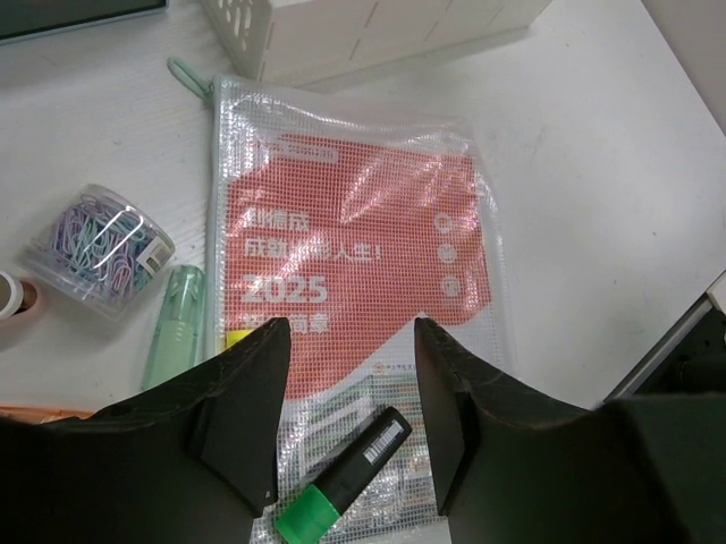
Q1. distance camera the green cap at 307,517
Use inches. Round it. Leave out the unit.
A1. 10

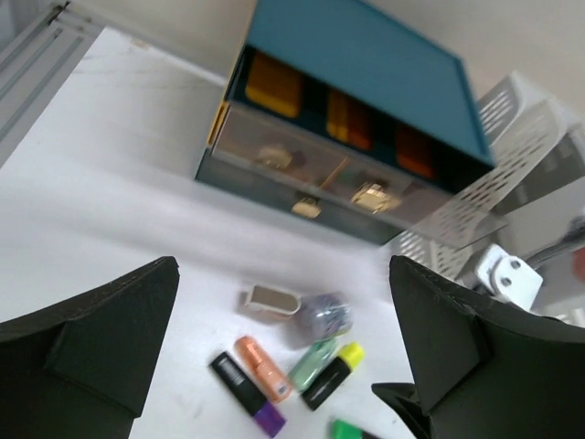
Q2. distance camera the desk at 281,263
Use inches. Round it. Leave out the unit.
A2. 20

